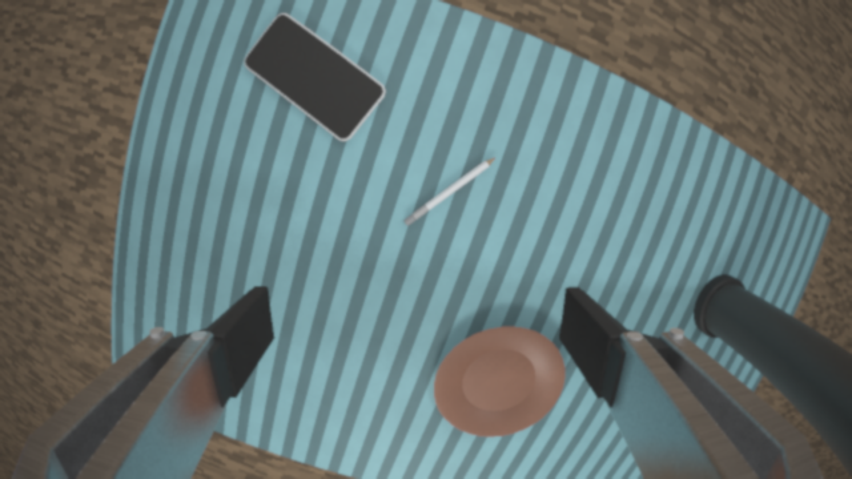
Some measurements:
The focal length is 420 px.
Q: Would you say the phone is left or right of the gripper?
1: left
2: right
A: 1: left
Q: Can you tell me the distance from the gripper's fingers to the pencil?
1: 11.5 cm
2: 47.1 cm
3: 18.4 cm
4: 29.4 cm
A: 4: 29.4 cm
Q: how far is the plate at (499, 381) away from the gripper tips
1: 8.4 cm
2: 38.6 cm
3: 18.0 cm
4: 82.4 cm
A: 2: 38.6 cm
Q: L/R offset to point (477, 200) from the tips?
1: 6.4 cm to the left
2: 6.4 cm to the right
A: 2: 6.4 cm to the right
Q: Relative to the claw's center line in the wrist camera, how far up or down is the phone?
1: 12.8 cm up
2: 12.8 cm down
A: 1: 12.8 cm up
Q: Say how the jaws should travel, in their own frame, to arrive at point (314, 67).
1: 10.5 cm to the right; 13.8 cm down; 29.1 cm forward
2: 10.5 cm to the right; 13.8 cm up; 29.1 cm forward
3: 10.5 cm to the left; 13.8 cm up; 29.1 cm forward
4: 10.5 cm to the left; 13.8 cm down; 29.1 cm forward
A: 3: 10.5 cm to the left; 13.8 cm up; 29.1 cm forward
